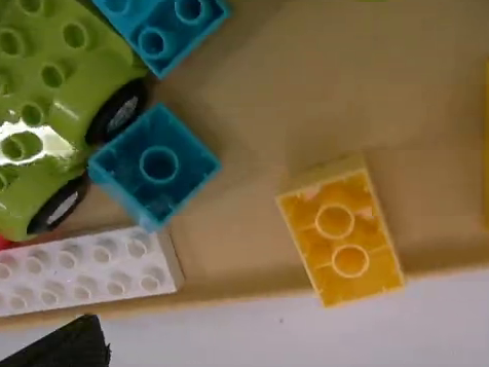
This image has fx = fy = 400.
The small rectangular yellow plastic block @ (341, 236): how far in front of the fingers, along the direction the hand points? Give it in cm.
5

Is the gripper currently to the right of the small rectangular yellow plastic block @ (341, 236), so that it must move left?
No

